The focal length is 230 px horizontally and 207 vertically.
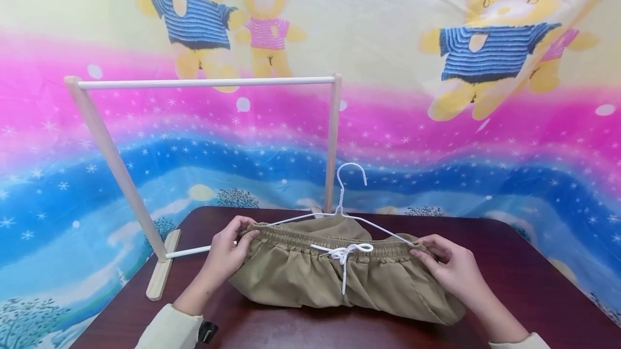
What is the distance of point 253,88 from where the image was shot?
57.1cm

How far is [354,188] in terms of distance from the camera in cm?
65.8

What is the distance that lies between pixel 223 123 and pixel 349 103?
314 mm

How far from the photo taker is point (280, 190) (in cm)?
70.2

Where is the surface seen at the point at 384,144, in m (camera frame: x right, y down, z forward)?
(0.188, -0.080, 0.549)

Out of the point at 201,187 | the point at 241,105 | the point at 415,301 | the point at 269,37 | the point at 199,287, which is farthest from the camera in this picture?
the point at 201,187

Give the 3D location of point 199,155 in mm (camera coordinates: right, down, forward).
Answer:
(-312, -62, 665)

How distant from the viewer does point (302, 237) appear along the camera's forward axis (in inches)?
16.79

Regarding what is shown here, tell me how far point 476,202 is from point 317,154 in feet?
1.65

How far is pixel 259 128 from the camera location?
0.60 m

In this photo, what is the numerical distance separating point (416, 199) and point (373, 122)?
344 mm

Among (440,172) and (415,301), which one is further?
(440,172)

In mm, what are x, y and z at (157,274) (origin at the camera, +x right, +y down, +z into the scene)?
(-337, 250, 513)

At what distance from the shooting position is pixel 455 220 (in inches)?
32.37

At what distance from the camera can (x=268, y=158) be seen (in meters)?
0.65

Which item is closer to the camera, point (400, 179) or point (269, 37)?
point (269, 37)

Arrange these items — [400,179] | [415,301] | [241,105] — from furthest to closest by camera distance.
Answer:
1. [400,179]
2. [241,105]
3. [415,301]

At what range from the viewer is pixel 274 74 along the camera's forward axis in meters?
0.54

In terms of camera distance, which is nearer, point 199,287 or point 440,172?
point 199,287

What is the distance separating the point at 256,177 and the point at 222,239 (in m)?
0.30

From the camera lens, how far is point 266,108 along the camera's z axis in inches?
23.61

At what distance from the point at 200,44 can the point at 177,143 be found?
29.4cm

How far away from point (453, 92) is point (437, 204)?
404 millimetres
